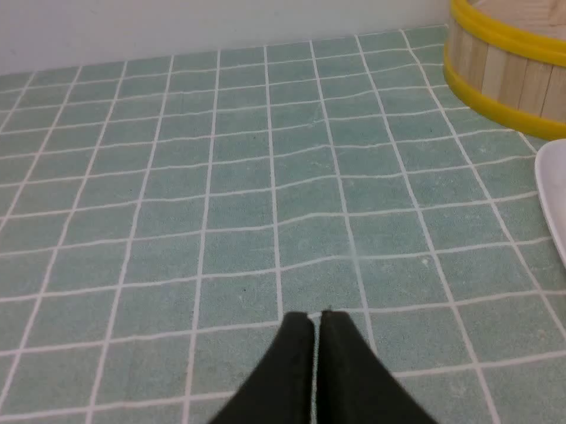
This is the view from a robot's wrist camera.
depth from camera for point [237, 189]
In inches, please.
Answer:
Looks like 14.7 inches.
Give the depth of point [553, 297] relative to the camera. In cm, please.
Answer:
It's roughly 28.0 centimetres from the lens.
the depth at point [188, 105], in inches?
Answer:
It's about 18.4 inches away.
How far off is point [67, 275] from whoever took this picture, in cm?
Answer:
Depth: 32.5 centimetres.
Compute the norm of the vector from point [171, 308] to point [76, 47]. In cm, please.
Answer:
approx 35.1 centimetres
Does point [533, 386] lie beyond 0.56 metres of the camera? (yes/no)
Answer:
No.
